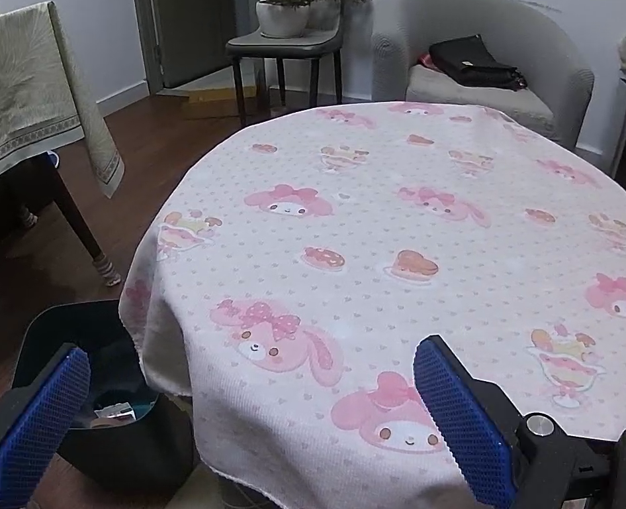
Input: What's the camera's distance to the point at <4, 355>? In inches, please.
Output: 29.8 inches
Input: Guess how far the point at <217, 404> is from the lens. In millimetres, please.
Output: 201 millimetres
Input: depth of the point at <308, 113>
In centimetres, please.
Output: 49.0 centimetres
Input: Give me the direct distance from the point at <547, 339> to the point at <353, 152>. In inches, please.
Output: 10.4 inches
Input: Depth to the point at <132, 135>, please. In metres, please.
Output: 1.783 metres
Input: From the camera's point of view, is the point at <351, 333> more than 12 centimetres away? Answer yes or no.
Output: yes
